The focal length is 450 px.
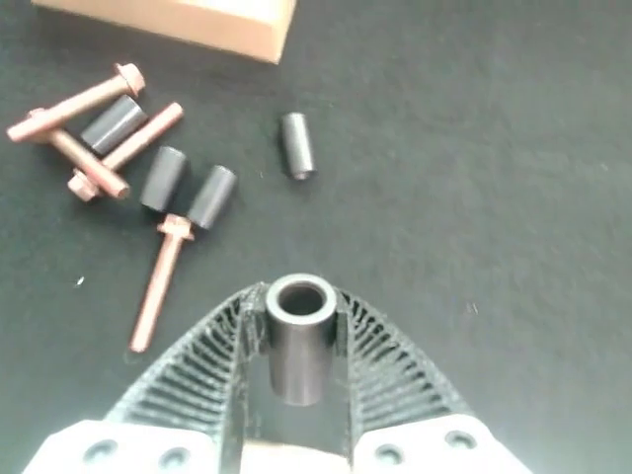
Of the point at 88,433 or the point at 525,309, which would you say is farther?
the point at 525,309

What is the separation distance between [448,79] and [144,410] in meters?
0.277

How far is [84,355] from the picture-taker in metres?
0.246

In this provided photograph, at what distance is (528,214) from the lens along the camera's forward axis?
0.279 meters

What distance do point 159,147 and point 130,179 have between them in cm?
2.6

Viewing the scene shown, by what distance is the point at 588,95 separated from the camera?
11.72 inches

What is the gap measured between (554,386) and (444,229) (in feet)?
0.355

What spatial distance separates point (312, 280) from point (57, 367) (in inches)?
7.54

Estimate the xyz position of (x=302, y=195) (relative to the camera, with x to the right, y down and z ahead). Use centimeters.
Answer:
(-0.5, -2.2, 27.3)

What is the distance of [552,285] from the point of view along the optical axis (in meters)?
0.270

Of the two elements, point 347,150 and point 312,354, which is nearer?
point 312,354

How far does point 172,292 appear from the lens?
0.256 meters

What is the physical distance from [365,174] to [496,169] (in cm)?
8.3

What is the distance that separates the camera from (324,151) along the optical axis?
280mm

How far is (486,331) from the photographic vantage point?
263 millimetres

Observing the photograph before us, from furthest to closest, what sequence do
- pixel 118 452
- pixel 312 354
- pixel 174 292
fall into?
pixel 174 292, pixel 312 354, pixel 118 452

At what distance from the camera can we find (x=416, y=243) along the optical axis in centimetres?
27.1

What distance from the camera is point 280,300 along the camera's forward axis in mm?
123

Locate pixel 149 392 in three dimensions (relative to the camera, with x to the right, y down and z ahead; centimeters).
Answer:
(-3.1, 3.1, 8.7)

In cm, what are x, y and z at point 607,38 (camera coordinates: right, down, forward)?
(20.4, -13.2, 30.7)

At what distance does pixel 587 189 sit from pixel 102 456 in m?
0.303

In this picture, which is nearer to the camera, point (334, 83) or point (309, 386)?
point (309, 386)

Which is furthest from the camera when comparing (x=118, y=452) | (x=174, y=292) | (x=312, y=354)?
(x=174, y=292)
